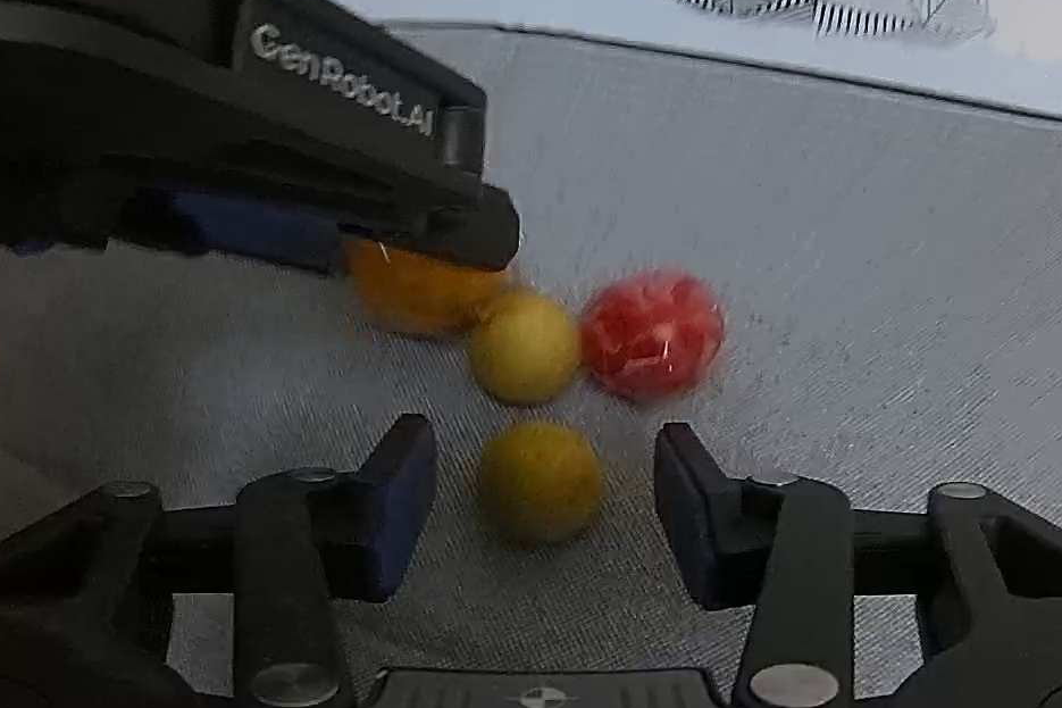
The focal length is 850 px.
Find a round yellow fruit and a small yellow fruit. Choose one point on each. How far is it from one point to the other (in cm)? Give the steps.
Round yellow fruit: at (526, 341), depth ≈ 19.1 cm
Small yellow fruit: at (538, 469), depth ≈ 17.2 cm
Difference in the image plane ≈ 2.5 cm
Depth difference = 19.1 − 17.2 = 1.9 cm
Total distance = √(difference in the image plane² + depth difference²) = √(2.5² + 1.9²) = 3.1 cm
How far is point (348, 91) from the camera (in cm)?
10.6
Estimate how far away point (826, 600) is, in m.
0.070
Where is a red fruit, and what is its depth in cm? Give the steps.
Location: (652, 331)
Edges: (582, 349), (722, 321)
Size in pixels = √((722 − 582)² + (349 − 321)²) = 143 px
True size ≈ 3.3 cm
Depth = focal length × true size / size in pixels = 850 × 3.3 / 143 = 19.6 cm
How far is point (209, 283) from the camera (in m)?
0.240
